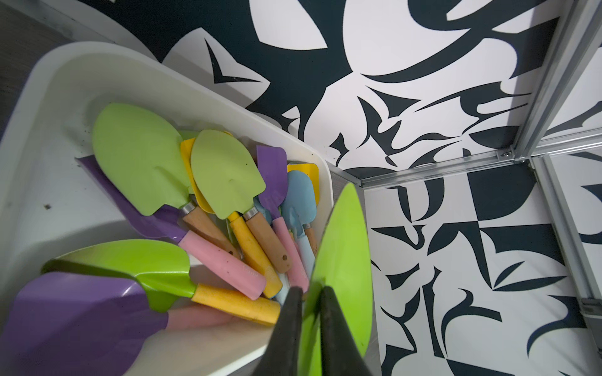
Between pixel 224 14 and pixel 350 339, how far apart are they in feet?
0.95

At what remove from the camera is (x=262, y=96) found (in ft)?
1.14

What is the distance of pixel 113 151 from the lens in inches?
6.66

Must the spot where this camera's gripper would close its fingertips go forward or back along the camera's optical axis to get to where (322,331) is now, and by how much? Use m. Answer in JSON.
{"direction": "back", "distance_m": 0.024}

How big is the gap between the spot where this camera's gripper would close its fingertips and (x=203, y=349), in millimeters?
166

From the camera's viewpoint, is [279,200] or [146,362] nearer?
[146,362]

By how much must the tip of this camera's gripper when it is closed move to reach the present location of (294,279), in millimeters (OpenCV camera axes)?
(-16, 71, 183)

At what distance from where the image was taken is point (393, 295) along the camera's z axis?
0.67 m

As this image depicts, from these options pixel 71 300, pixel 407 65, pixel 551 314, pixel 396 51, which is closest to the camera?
pixel 71 300

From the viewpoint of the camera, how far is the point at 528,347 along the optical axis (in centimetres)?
47.6

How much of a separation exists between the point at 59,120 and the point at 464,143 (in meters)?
0.70

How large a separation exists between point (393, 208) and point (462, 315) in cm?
32.1

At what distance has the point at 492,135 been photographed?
492 mm

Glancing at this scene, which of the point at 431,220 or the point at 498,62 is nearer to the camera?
the point at 498,62

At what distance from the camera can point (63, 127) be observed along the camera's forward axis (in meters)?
0.17

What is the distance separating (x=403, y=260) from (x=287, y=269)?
1.785 feet

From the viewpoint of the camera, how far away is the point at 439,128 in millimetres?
470

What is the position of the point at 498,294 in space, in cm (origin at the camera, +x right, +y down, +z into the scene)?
(47.8, 26.6, 52.5)

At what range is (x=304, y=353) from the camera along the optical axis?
7.5 centimetres

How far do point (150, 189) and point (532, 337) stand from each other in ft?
2.58

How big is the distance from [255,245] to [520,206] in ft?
2.18

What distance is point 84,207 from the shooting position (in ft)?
0.58

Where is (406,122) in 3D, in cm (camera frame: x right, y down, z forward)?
(21.1, -11.6, 44.4)

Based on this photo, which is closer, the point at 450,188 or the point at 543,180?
the point at 543,180

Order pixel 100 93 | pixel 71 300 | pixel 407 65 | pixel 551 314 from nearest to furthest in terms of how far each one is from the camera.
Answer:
1. pixel 71 300
2. pixel 100 93
3. pixel 407 65
4. pixel 551 314

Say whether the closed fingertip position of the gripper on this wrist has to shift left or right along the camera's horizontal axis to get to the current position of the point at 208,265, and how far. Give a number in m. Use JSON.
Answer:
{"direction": "left", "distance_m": 0.097}

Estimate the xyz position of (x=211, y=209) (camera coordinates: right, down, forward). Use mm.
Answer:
(-105, 30, 232)
